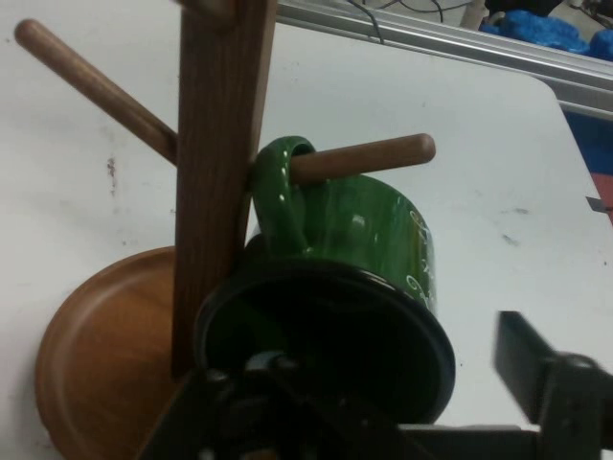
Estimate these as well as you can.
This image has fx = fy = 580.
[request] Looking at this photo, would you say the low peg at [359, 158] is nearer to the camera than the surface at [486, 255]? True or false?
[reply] True
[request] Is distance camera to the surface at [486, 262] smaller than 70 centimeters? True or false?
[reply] True
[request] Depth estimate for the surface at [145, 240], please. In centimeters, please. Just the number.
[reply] 36.2
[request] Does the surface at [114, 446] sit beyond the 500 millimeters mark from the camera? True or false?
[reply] False
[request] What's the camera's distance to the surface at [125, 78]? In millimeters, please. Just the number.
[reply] 488
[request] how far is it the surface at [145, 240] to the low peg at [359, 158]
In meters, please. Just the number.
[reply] 0.216
